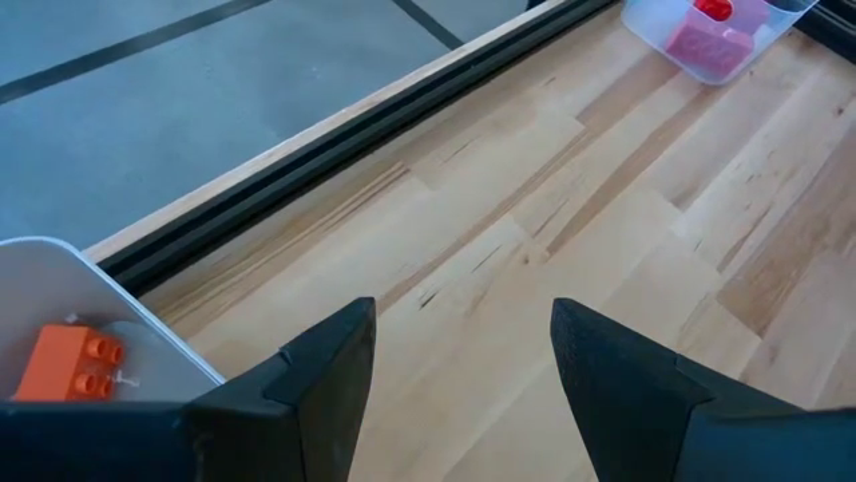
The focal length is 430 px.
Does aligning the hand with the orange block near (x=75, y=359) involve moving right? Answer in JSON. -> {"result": false}
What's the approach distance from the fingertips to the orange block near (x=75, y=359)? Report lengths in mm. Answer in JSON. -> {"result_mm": 70}
